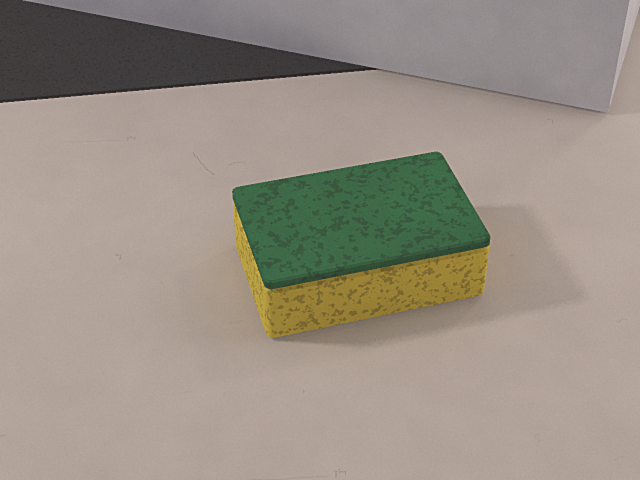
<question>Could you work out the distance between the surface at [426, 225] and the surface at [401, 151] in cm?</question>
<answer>11.9 centimetres</answer>
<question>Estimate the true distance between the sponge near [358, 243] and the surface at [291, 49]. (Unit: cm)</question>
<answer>23.3 centimetres</answer>
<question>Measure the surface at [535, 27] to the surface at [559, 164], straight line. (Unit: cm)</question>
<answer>8.3 centimetres</answer>
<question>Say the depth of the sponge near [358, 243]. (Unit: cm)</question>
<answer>58.1 centimetres</answer>
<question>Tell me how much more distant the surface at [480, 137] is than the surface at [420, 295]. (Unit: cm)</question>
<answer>11.5 centimetres</answer>
